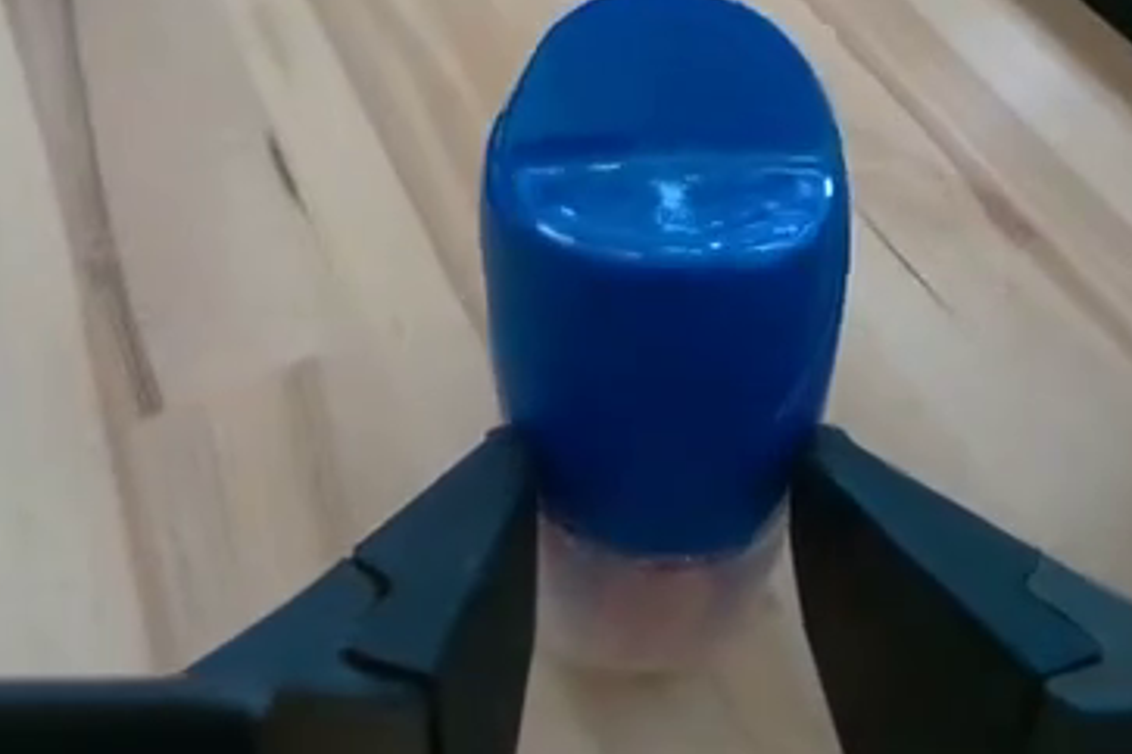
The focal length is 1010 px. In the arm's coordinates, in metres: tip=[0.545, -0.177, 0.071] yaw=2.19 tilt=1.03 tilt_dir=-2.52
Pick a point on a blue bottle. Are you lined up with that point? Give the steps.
Blue bottle: pixel (665, 288)
Where the gripper would land if lowered vertically: (677, 465)
Gap right in the image ~ -0.003 m
Gap up in the image ~ 0.003 m
Image right, in the arm's axes = (cos(yaw), sin(yaw)) = (cos(2.19), sin(2.19)) = (-0.580, 0.814)
Image up, in the arm's axes = (-sin(yaw), cos(yaw)) = (-0.814, -0.580)
Move = gap right * image right + gap up * image up = -0.003 * (-0.580, 0.814) + 0.003 * (-0.814, -0.580) = (-0.001, -0.004) m
Goal = tip + move = (0.545, -0.177) + (-0.001, -0.004) = (0.544, -0.181) m
Distance to move = sqrt((-0.001)**2 + (-0.004)**2) = 0.004 m
Lined up (within 0.02 m)? 0.004 < 0.02, so yes
